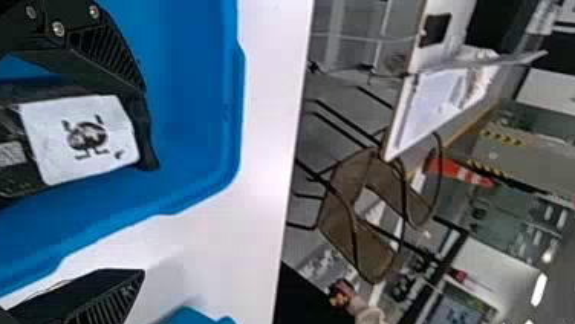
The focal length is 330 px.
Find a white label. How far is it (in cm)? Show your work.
Pixel: (80, 127)
Endpoints: (31, 146), (130, 122)
Size in the image = √((130 − 31)² + (146 − 122)²) = 102 px
Actual size ≈ 6.6 cm
Distance from the camera = focal length × actual size ÷ size in the image = 330 × 6.6 ÷ 102 = 21.4 cm
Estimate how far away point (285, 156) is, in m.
0.500
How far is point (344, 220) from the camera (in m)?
1.748
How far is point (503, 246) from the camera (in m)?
8.092
